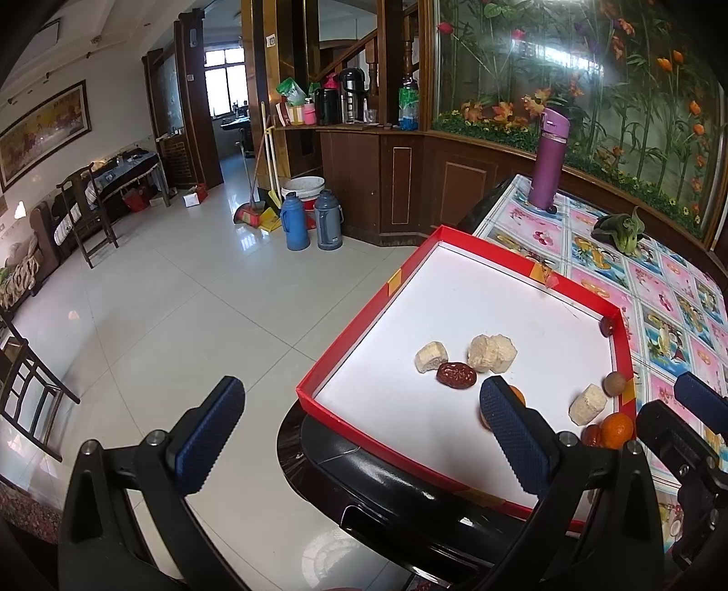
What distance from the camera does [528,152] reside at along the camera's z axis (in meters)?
1.036

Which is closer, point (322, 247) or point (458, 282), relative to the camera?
point (458, 282)

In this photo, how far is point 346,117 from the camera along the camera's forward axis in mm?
1457

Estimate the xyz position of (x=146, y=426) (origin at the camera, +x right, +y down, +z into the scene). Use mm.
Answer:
(-907, 533, 835)

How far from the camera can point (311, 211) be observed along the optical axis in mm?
1658

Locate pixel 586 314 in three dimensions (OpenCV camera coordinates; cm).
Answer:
(27.4, 1.8, 26.0)

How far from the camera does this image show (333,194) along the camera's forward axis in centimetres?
167.9

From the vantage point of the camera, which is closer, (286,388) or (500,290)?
(500,290)

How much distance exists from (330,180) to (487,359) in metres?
1.665

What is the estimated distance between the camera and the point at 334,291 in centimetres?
144.1

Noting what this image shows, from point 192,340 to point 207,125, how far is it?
2.792m

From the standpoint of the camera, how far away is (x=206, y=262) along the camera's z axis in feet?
5.508

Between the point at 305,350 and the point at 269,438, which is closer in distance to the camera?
the point at 269,438

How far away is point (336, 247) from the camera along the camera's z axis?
5.663 ft

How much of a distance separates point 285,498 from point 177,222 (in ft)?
8.504

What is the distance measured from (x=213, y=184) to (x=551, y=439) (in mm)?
3697

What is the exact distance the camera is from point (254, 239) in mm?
1863
